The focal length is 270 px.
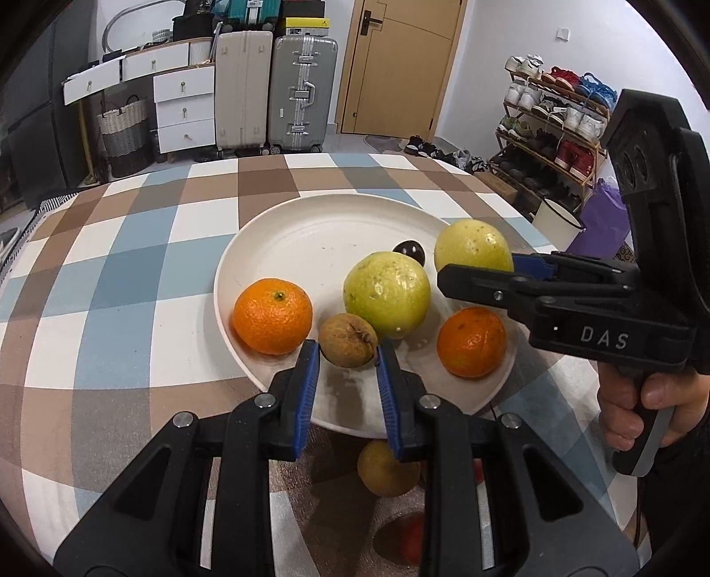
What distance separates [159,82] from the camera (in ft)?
3.307

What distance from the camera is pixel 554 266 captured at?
0.146 m

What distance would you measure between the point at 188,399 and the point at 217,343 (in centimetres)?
4.5

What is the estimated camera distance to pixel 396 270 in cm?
15.8

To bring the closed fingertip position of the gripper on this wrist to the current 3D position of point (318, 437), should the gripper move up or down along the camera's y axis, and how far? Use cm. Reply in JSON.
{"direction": "down", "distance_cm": 5.7}

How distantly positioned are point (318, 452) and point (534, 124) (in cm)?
213.8

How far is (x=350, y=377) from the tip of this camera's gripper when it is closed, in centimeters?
4.5

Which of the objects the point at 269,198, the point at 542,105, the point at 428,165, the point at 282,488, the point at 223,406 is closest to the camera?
the point at 282,488

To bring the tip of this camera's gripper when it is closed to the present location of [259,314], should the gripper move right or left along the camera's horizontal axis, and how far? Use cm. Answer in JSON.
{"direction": "left", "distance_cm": 4.9}

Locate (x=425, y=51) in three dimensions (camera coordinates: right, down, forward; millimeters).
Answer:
(719, -2089, 1792)

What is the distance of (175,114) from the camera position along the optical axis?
3.970 ft

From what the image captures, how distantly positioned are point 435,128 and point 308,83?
66.38 inches

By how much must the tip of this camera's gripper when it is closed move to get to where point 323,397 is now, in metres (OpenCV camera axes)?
(-0.014, 0.037, 0.023)

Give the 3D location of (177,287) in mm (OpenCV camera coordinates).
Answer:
(-139, 8, 193)

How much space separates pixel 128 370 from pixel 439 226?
0.299 meters

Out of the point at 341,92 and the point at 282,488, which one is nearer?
the point at 282,488

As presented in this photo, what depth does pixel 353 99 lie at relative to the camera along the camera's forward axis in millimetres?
2033

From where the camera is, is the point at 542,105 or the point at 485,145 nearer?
the point at 542,105

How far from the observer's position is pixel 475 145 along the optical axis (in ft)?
6.897

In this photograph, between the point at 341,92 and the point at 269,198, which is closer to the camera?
the point at 269,198

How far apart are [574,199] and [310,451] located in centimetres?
189.4

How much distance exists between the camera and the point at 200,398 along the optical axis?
0.138 metres

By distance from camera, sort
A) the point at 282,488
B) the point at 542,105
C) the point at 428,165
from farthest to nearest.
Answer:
1. the point at 542,105
2. the point at 428,165
3. the point at 282,488

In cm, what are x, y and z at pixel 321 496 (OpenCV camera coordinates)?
(-1.4, 11.8, 11.2)

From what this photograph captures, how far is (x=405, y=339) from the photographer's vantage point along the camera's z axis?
0.192 meters

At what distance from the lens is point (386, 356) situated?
0.355 ft

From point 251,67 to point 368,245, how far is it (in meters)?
1.580
